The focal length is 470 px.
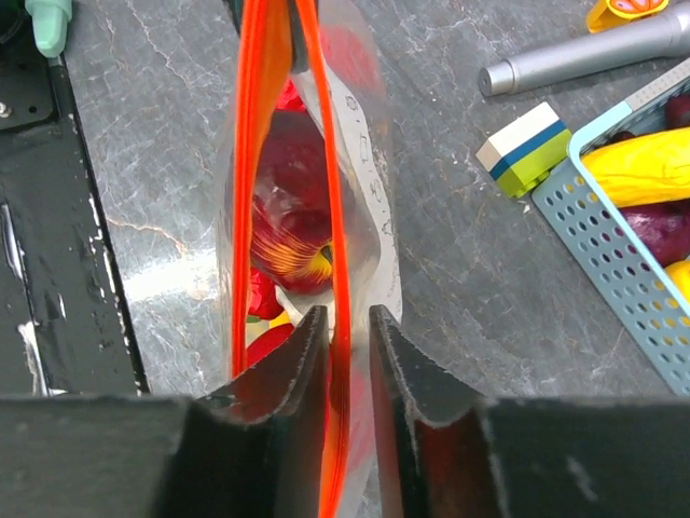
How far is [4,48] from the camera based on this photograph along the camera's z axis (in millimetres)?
381

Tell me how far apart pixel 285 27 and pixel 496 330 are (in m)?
0.322

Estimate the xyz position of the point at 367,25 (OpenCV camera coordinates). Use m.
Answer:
(0.020, -0.210, 0.419)

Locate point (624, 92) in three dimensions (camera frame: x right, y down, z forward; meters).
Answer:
(0.262, -0.156, 0.428)

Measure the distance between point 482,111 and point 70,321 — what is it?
37.6 cm

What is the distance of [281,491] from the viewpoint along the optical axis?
0.062m

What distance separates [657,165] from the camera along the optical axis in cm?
30.8

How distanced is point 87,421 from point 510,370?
371mm

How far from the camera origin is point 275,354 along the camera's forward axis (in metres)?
0.101

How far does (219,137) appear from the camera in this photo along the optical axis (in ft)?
1.272

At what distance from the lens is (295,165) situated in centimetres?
17.1

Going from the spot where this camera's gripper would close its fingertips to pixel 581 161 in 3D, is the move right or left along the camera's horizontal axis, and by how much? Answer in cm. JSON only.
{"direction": "right", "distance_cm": 16.0}

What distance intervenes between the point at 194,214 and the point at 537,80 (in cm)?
31.2

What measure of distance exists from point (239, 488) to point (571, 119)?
0.456 metres

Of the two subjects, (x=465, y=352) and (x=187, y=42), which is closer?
(x=465, y=352)

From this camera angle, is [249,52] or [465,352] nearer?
[249,52]

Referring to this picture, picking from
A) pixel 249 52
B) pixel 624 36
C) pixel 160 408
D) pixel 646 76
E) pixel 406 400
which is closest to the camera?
pixel 160 408

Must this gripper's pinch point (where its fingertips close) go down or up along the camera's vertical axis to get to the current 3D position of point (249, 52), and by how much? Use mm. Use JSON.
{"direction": "up", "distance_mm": 59}

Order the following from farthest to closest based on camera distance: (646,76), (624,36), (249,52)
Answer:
(646,76), (624,36), (249,52)

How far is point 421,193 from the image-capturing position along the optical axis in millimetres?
391

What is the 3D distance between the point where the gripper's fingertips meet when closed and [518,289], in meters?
0.269

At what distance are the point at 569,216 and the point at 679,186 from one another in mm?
74

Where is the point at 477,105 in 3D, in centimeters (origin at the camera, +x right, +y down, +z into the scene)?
(11.8, -13.7, 41.3)

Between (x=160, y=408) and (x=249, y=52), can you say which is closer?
(x=160, y=408)

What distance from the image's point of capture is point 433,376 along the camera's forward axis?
0.288 feet

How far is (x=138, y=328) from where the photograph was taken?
0.350m

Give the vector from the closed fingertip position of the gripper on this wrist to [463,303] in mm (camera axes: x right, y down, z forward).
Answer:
(94, 19, 223)
